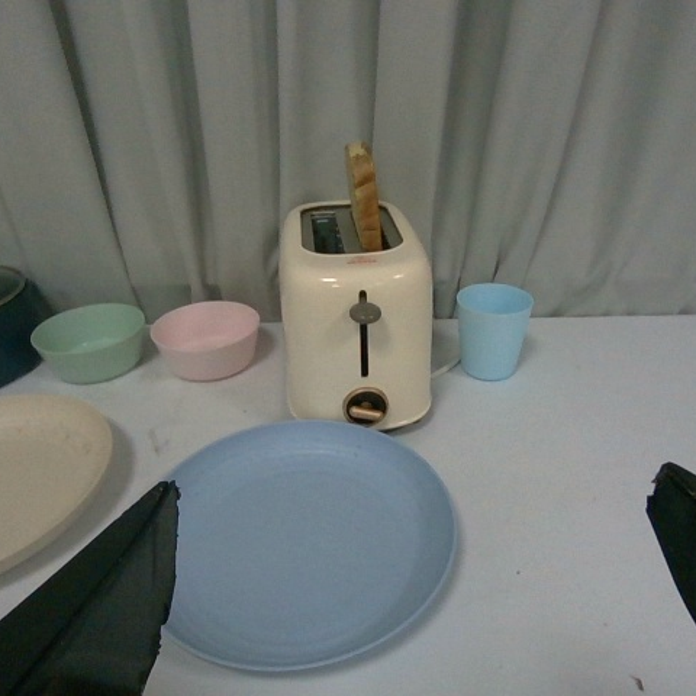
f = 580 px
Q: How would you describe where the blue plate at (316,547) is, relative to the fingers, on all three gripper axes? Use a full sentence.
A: To land the fingertips on the blue plate, translate the gripper 1.1 inches to the left, 10.1 inches down and 8.4 inches forward.
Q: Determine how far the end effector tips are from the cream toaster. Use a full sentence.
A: Measured from the fingertips, the cream toaster is 13.8 inches away.
